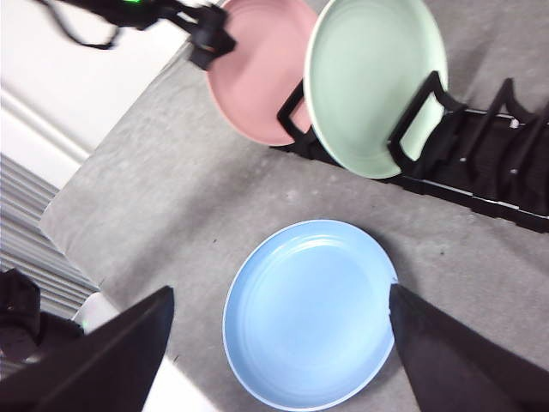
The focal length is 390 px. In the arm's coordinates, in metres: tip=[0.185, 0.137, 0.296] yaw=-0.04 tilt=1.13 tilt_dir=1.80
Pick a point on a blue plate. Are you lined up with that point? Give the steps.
Blue plate: at (308, 314)
Where the gripper would land if lowered vertically: below the image
Gap right in the image: about -0.110 m
Gap up in the image: about 0.118 m
Image right, in the arm's axes = (cos(yaw), sin(yaw)) = (cos(-0.04), sin(-0.04)) = (0.999, -0.040)
Image up, in the arm's axes = (-sin(yaw), cos(yaw)) = (0.040, 0.999)
Move = gap right * image right + gap up * image up = -0.110 * (0.999, -0.040) + 0.118 * (0.040, 0.999) = (-0.105, 0.122) m
New position = tip + move = (0.185, 0.137) + (-0.105, 0.122) = (0.080, 0.259) m
Distance to move = sqrt((-0.105)^2 + 0.122^2) = 0.161 m
Lined up (within 0.02 m)? 0.161 >= 0.02, so no
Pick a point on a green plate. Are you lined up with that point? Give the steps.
Green plate: at (372, 81)
Where the gripper would land if lowered vertically: below the image
Gap right in the image: about 0.025 m
Gap up in the image: about 0.315 m
Image right, in the arm's axes = (cos(yaw), sin(yaw)) = (cos(-0.04), sin(-0.04)) = (0.999, -0.040)
Image up, in the arm's axes = (-sin(yaw), cos(yaw)) = (0.040, 0.999)
Move = gap right * image right + gap up * image up = 0.025 * (0.999, -0.040) + 0.315 * (0.040, 0.999) = (0.038, 0.314) m
New position = tip + move = (0.185, 0.137) + (0.038, 0.314) = (0.223, 0.451) m
Distance to move = sqrt(0.038^2 + 0.314^2) = 0.316 m
Lined up (within 0.02 m)? 0.316 >= 0.02, so no
